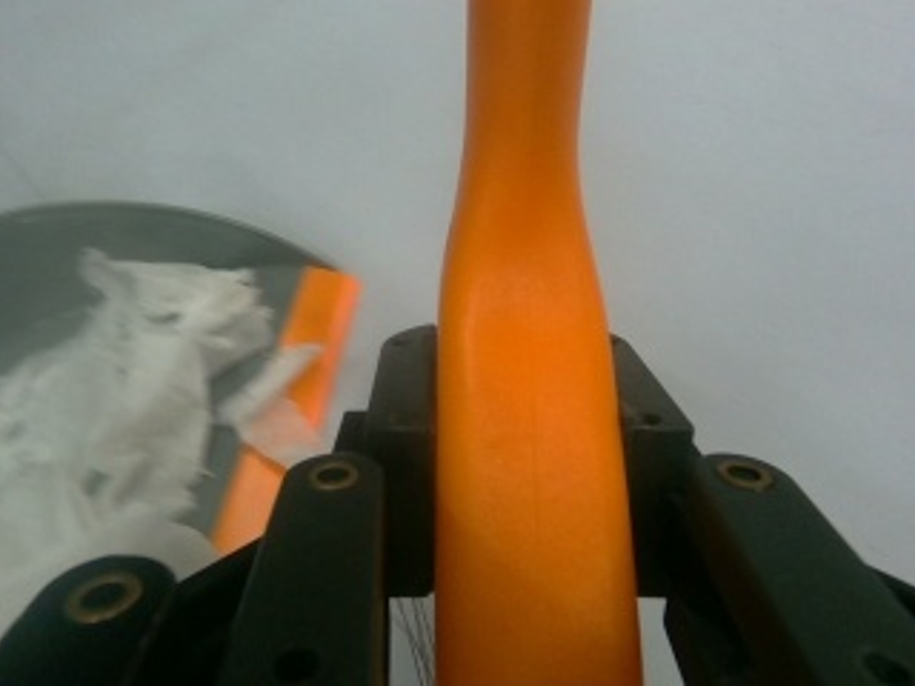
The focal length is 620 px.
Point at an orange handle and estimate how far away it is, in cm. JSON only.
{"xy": [536, 567], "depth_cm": 6.8}
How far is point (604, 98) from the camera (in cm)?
22.4
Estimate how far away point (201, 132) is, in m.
0.244
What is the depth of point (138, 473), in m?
0.174
